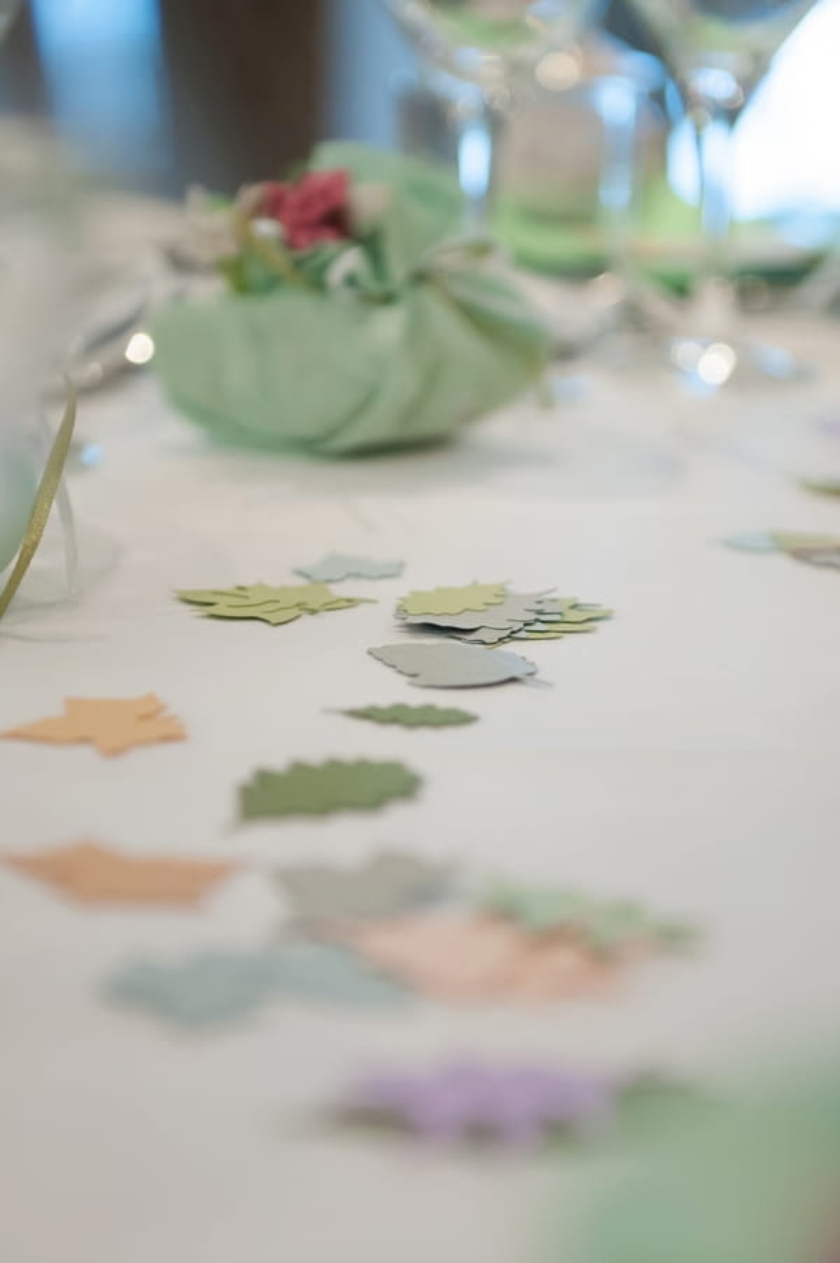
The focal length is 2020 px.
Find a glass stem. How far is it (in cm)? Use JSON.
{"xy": [714, 216], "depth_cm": 78.7}
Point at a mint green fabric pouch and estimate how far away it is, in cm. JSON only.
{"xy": [360, 333], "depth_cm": 61.1}
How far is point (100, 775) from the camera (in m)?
0.435
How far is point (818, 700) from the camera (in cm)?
46.4
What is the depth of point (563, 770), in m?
0.436
